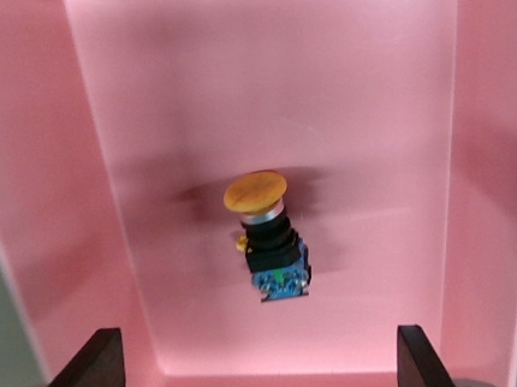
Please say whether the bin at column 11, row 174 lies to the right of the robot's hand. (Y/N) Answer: N
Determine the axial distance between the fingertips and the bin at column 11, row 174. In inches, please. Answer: around 2.9 inches
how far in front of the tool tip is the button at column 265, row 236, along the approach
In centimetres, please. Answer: around 12.4 centimetres
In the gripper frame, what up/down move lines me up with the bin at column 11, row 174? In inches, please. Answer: 1.9 inches up
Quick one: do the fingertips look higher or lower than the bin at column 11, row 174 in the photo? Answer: lower
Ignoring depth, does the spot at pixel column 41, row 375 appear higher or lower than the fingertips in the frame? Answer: lower
